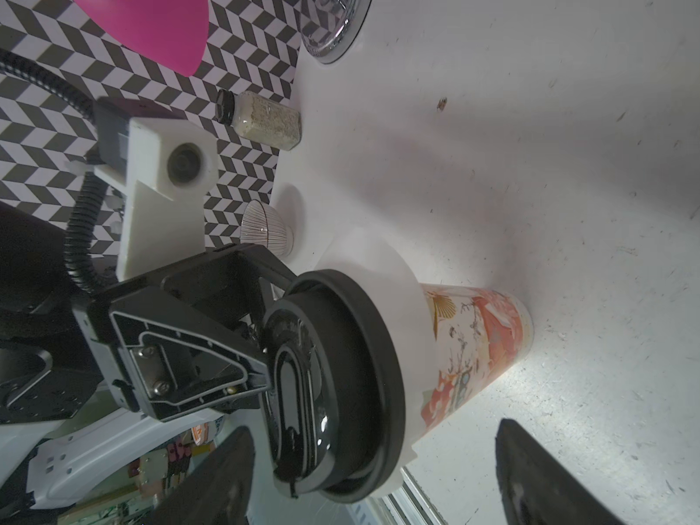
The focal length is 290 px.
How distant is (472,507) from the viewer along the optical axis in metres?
0.249

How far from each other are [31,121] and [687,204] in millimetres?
651

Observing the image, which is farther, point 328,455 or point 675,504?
point 675,504

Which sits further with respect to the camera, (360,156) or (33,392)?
(360,156)

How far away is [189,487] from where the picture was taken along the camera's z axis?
0.071 m

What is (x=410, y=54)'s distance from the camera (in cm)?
31.5

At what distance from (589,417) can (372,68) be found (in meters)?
0.376

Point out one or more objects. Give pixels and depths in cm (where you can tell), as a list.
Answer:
- black lid (351, 363): 9.8 cm
- white leak-proof paper (374, 268)

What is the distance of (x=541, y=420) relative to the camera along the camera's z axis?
213 millimetres

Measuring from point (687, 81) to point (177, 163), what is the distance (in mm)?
281

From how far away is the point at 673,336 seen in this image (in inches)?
6.55

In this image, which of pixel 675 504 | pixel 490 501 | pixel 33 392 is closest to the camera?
pixel 675 504

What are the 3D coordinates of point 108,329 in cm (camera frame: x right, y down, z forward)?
(-12.0, 3.1, 14.6)

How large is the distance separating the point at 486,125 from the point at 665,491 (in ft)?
0.852

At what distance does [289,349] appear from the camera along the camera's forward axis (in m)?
0.114

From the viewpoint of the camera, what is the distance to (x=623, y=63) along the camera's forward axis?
0.189m

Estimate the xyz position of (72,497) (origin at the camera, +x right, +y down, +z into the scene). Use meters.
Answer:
(-0.299, 0.235, 0.311)

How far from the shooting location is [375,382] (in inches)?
3.83
